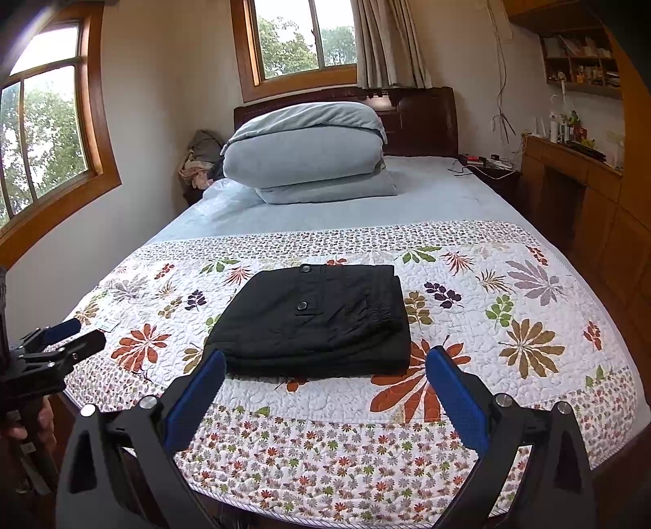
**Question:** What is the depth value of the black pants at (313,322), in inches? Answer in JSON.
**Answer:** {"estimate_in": 14.9}

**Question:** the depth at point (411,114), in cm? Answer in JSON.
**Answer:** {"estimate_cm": 155.1}

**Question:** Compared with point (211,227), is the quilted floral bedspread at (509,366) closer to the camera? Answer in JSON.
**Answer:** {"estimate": true}

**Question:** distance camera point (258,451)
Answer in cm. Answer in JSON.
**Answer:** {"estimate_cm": 27.4}

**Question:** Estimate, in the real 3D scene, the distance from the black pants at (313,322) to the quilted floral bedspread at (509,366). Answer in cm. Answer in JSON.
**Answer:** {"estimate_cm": 33.0}

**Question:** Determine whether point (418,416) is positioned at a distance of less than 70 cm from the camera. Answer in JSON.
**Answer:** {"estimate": true}

